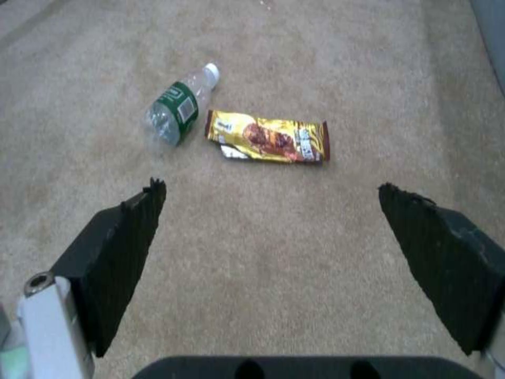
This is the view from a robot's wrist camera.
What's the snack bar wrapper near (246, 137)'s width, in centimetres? roughly 6.5 cm
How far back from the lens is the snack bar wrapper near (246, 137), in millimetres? roughly 429 mm
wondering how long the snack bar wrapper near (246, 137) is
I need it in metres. roughly 0.206 m
